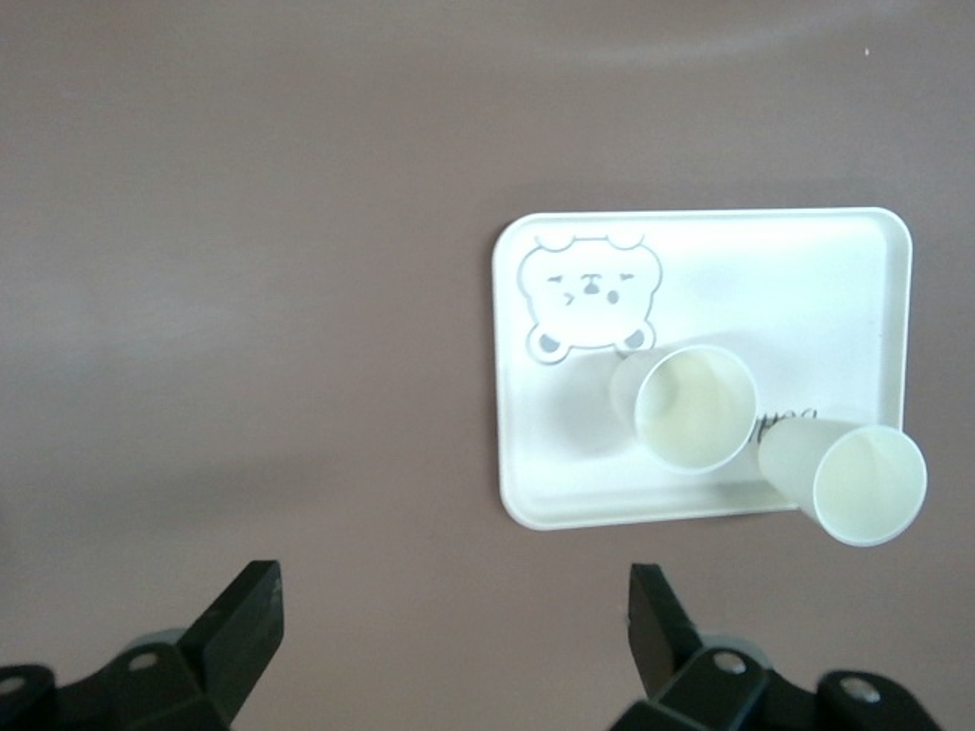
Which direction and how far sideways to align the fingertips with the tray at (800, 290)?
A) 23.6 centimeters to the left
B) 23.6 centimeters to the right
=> B
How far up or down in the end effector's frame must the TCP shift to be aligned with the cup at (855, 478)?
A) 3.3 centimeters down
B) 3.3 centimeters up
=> A
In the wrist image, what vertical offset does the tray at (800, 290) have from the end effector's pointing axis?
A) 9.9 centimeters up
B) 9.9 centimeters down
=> A
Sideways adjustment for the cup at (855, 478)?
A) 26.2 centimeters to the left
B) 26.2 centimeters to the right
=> B
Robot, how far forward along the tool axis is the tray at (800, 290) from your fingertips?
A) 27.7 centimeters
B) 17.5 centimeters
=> A
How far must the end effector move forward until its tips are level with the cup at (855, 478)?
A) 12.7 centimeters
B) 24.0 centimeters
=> B
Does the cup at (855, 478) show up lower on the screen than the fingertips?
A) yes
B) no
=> B
